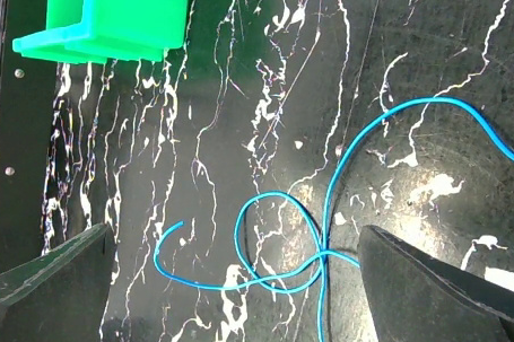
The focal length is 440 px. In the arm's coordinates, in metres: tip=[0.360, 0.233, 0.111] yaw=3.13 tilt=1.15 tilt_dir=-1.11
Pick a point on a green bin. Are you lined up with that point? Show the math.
Green bin: at (119, 7)
Spot straight below the gripper: (378, 225)
Error right in the picture ≈ -0.136 m
Error up in the picture ≈ 0.135 m
Picture right, in the arm's axes = (cos(yaw), sin(yaw)) = (cos(3.13), sin(3.13)) = (-1.000, 0.012)
Picture up, in the arm's axes = (-sin(yaw), cos(yaw)) = (-0.012, -1.000)
Move = error right · picture right + error up · picture up = -0.136 · (-1.000, 0.012) + 0.135 · (-0.012, -1.000) = (0.134, -0.137) m
New position = tip + move = (0.360, 0.233) + (0.134, -0.137) = (0.494, 0.096) m
Distance to move = √(0.134² + (-0.137)²) = 0.192 m
Lined up (within 0.02 m)? 0.192 ≥ 0.02, so no
